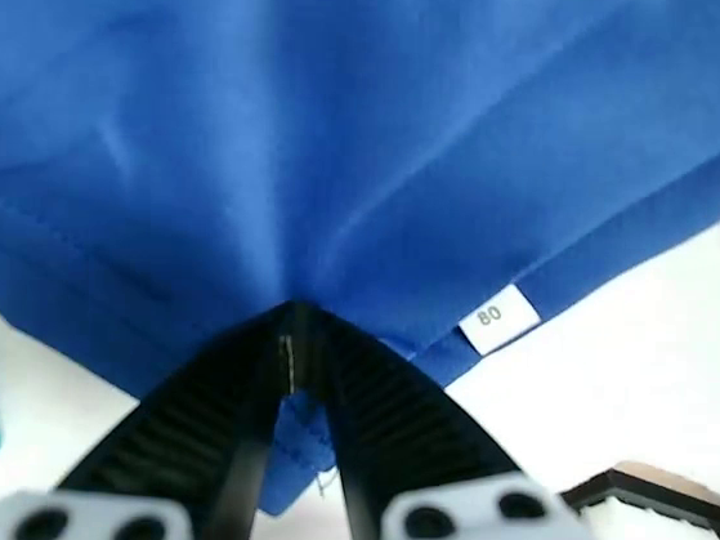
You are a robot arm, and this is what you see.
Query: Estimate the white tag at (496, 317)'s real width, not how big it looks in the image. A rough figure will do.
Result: approx. 16 mm
